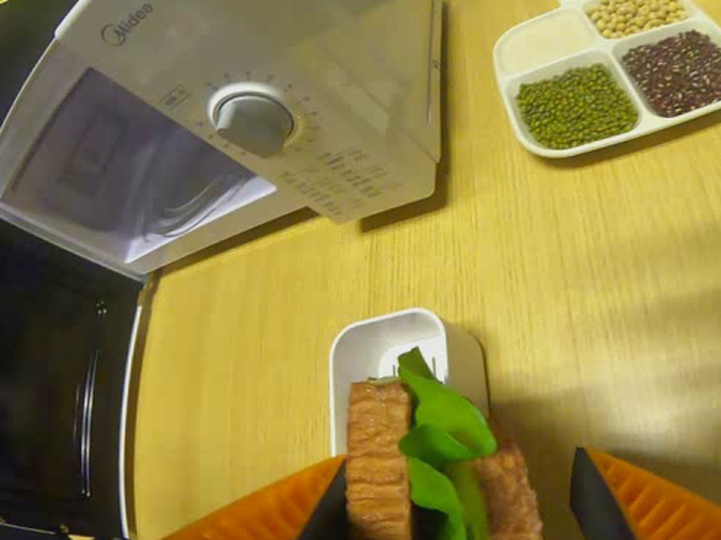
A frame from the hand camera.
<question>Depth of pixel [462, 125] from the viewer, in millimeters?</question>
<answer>around 304 millimeters</answer>
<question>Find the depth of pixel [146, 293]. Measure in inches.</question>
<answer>around 20.0 inches</answer>
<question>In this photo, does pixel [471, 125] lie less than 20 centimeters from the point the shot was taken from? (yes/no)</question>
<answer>no</answer>
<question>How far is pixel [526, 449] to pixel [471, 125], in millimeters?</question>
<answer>around 233 millimeters</answer>
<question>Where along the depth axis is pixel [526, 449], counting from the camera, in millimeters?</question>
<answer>around 196 millimeters</answer>
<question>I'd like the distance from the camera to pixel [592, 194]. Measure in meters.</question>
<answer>around 0.221 meters</answer>
